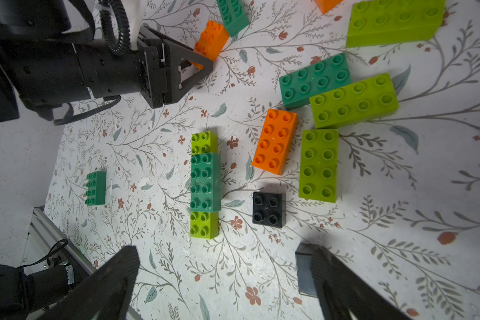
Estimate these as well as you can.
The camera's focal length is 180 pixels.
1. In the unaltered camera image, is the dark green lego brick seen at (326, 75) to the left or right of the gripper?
right
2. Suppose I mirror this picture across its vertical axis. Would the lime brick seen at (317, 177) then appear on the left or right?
left
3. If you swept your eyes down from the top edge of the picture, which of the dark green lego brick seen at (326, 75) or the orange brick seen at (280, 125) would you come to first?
the dark green lego brick
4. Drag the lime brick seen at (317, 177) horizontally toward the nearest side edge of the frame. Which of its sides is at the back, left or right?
left
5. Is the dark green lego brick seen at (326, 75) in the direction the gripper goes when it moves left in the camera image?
no
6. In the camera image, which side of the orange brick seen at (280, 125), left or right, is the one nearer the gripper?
left
